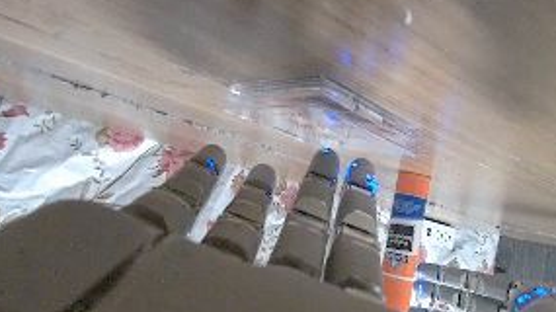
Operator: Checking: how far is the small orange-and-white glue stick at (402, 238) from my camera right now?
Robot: approx. 13.3 inches
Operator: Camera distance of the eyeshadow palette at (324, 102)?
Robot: approx. 7.1 inches
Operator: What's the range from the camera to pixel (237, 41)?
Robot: approx. 6.2 inches
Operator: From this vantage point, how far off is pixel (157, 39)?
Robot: approx. 7.1 inches
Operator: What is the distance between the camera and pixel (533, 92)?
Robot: approx. 5.1 inches
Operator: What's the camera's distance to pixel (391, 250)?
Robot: approx. 13.4 inches
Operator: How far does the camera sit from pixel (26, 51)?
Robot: approx. 10.4 inches
